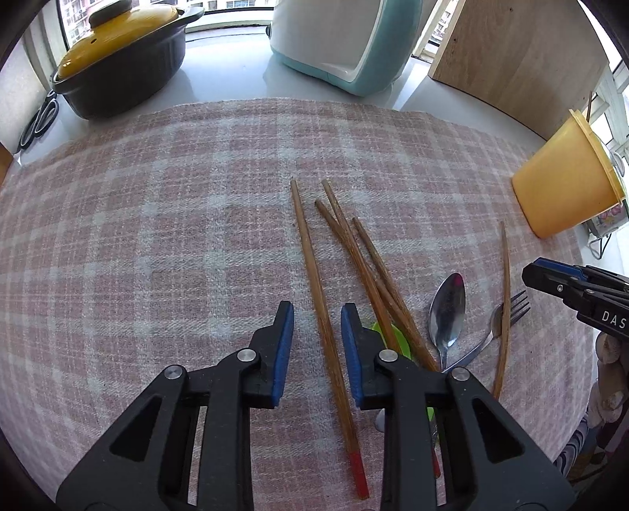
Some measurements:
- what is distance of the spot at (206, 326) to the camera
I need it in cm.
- approximately 11.9 cm
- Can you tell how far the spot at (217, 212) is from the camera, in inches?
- approximately 5.6 in
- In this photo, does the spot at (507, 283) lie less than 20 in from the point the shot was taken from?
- yes
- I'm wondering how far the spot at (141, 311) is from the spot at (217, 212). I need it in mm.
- approximately 78 mm
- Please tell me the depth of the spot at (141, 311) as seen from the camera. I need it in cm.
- approximately 11.2 cm
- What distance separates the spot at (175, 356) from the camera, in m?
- approximately 0.109 m
